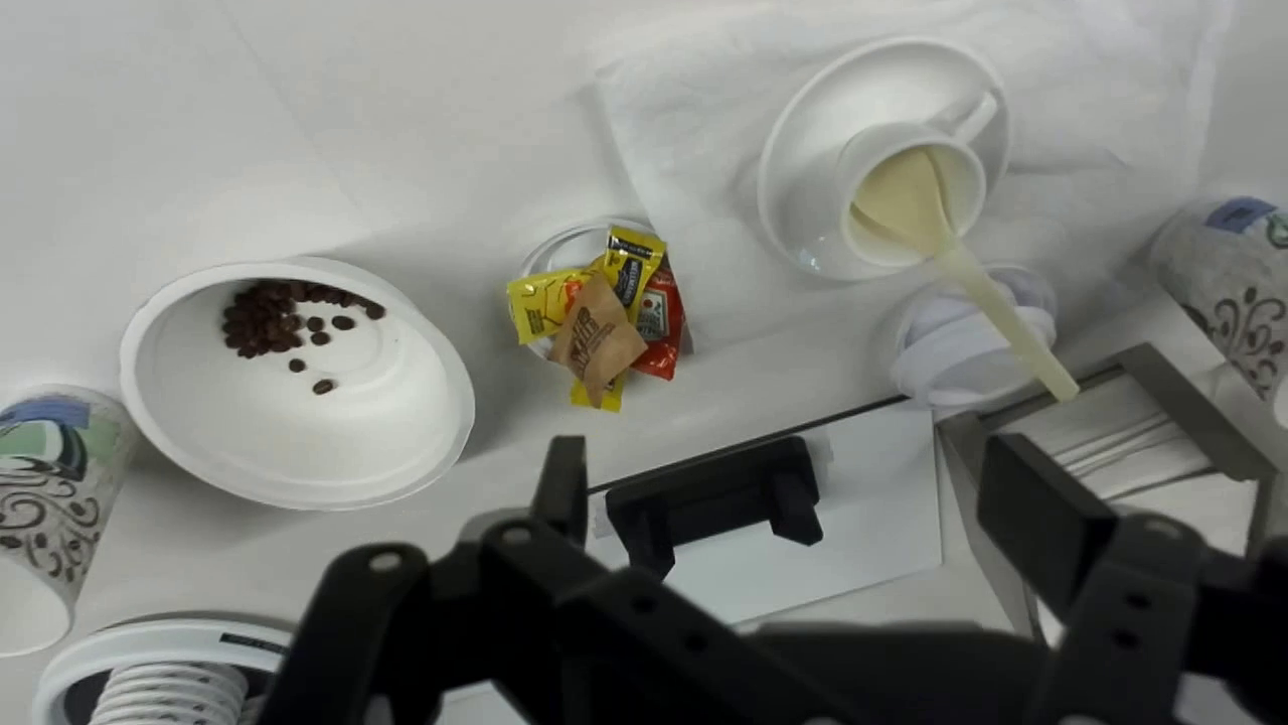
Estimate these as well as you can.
The white bowl seen at (297, 449) sits toward which compass direction, east or west, if this photo was taken with the camera level and looking south?
=> east
After exchanging the two side halves of this picture, would the left half contain the part of the white napkin seen at (1102, 61)?
=> yes
Would a gripper entering from the left border of the photo reach the white bowl seen at (297, 449) sooner than one entering from the right border?
=> yes
